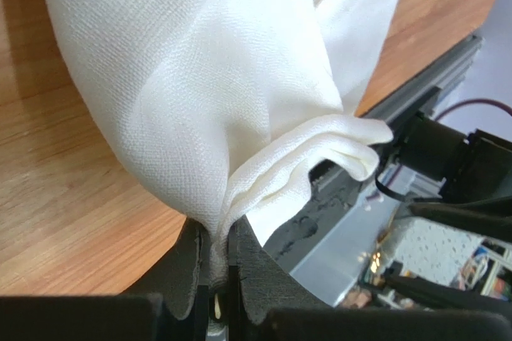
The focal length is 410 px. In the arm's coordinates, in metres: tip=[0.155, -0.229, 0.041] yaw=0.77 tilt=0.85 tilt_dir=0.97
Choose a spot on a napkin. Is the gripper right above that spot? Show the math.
Napkin: pixel (210, 78)
Going straight down, the gripper lands at: (152, 172)
Offset right in the image ≈ 0.013 m
Offset up in the image ≈ 0.045 m
Image right, in the arm's axes = (cos(yaw), sin(yaw)) = (cos(0.77), sin(0.77)) = (0.718, 0.696)
Image up, in the arm's axes = (-sin(yaw), cos(yaw)) = (-0.696, 0.718)
Move = offset right · image right + offset up · image up = 0.013 · (0.718, 0.696) + 0.045 · (-0.696, 0.718) = (-0.022, 0.041) m
Goal = tip + move = (0.155, -0.229) + (-0.022, 0.041) = (0.133, -0.188) m
Length of the move = √((-0.022)² + 0.041²) = 0.047 m
Lined up (within 0.02 m)? 0.047 ≥ 0.02, so no
